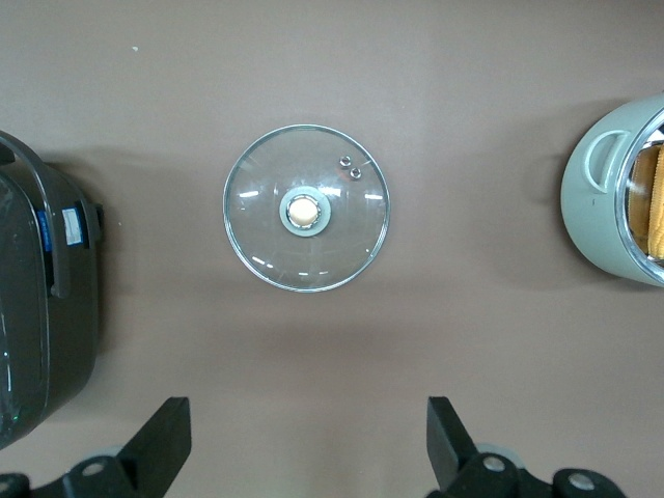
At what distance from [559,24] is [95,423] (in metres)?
0.909

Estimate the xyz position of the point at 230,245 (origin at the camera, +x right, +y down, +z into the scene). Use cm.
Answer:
(-15.4, -1.2, 59.3)

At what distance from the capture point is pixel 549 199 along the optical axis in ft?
1.904

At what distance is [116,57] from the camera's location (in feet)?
1.810

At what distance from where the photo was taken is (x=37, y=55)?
551mm

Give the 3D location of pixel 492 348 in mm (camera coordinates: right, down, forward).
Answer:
(241, 145, 615)

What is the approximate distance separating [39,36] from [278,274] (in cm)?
46.1

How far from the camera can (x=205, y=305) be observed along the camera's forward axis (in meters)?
0.606

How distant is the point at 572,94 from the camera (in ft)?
1.829

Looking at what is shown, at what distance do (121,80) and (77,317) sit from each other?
12.95 inches

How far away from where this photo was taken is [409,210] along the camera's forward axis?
58.4 cm

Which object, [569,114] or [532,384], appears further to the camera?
[532,384]

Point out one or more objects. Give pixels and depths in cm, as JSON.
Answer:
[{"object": "black cooker", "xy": [42, 311], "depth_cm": 44.8}, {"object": "pot", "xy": [597, 197], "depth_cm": 48.9}, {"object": "lid", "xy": [306, 208], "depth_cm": 53.1}]

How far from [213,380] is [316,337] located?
17.7cm

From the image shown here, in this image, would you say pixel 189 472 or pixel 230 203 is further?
pixel 189 472

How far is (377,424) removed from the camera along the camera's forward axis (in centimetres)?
63.5

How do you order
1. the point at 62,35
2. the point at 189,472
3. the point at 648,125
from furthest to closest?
1. the point at 189,472
2. the point at 62,35
3. the point at 648,125

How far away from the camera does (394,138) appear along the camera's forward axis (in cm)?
56.8
